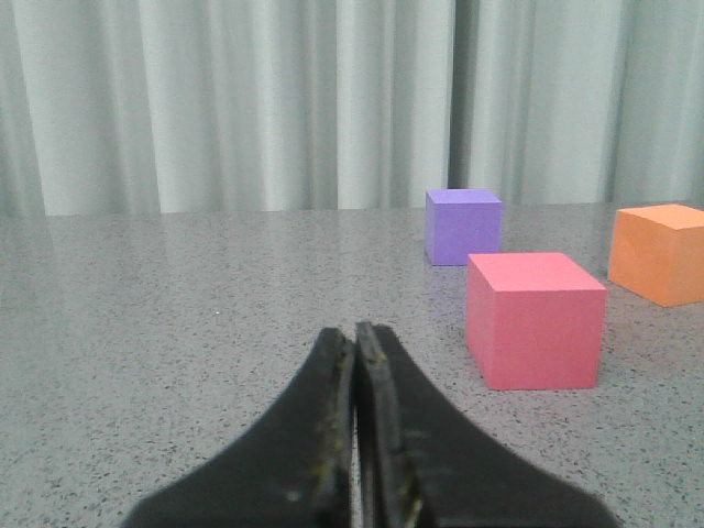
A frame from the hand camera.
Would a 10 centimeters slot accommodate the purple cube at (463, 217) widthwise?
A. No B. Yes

B

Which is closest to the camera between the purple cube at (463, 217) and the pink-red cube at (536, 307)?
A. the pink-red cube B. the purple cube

A

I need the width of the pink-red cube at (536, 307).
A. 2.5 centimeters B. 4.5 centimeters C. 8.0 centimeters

C

